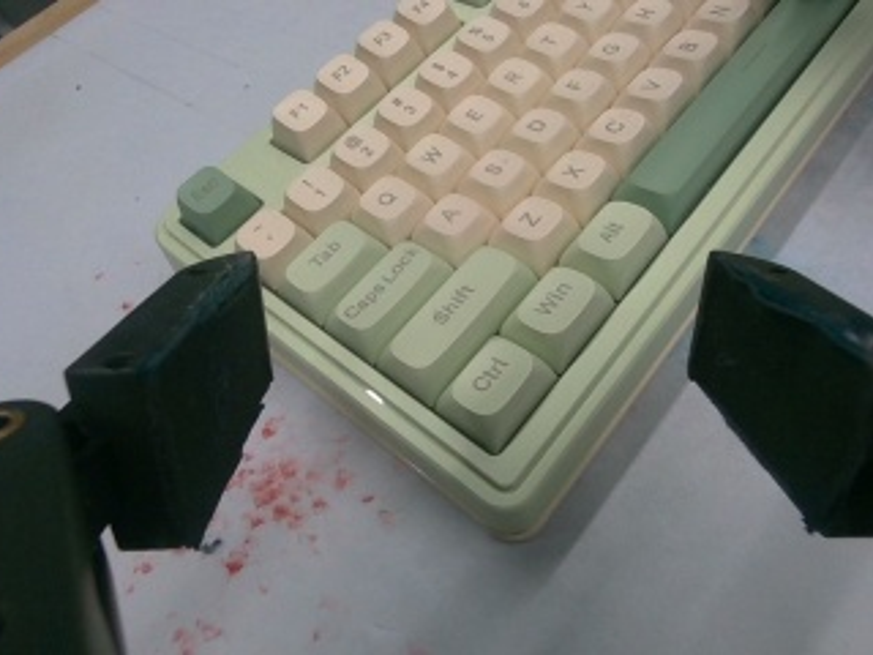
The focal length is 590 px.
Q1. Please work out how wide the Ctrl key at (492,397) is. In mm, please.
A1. Best guess: 22 millimeters.

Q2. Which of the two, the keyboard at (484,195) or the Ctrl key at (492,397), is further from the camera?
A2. Probably the keyboard.

